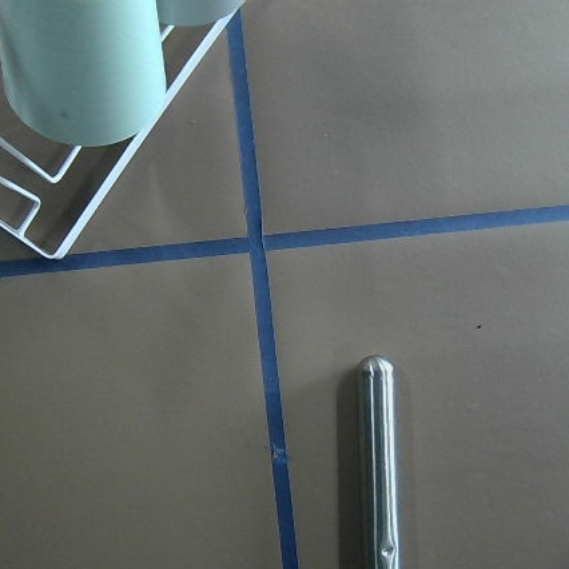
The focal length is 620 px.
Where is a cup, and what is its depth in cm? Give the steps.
Pixel: (84, 76)
Opposite edges: (3, 73), (164, 73)
Size in pixels = 164 − 3 = 161 px
Actual size ≈ 7.0 cm
Distance from the camera = focal length × actual size / size in pixels = 620 × 7.0 / 161 = 27.0 cm
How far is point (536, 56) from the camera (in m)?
0.390
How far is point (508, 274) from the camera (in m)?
0.395
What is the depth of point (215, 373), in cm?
38.9
